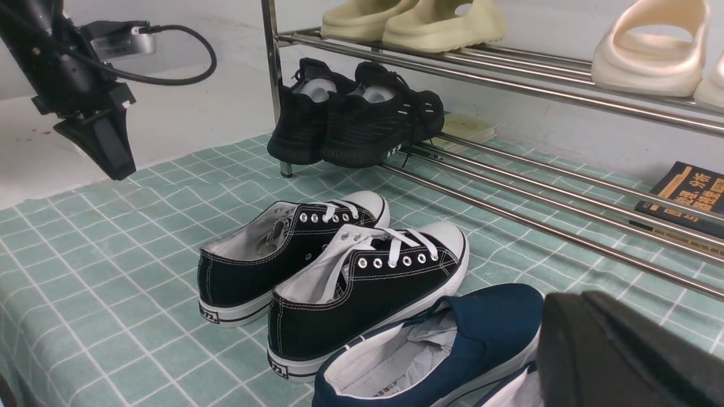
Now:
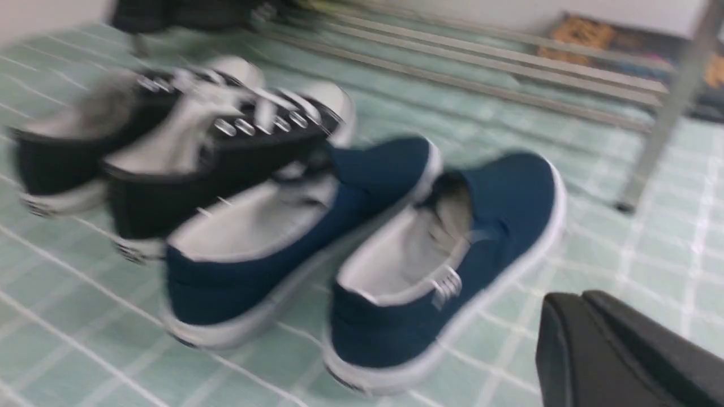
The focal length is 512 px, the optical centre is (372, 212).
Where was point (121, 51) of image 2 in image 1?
[274, 170]
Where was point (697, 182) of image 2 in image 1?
out of view
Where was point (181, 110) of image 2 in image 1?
[329, 244]
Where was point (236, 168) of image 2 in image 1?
[368, 300]
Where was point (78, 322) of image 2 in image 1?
out of view
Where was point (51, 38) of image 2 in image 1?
[219, 154]
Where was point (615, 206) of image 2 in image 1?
out of view
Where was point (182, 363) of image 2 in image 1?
out of view
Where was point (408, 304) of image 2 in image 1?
out of view
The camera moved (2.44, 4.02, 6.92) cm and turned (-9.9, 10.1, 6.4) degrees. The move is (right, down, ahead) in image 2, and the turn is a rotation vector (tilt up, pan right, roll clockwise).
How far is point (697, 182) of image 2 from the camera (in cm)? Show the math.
Same point in image 1: out of view, so can't triangulate
Depth by eye ≈ 48.6 cm
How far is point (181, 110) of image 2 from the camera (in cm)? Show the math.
Same point in image 1: (329, 244)
Lens distortion: small
Corrected for the turn = (329, 244) rotated by (9.9, -10.1, -6.4) degrees = (234, 165)
Shift in y = 165 - 110 = 55 px
Pixels from centre = 165 - 212 = -47 px
Depth = (focal length * move down - pixels from centre * move ahead) / shift = (512 * 4.02 - (-47) * 6.92) / 55 = (2058.24 - (-325.24)) / 55 = 2383.48 / 55 = 43.3 cm
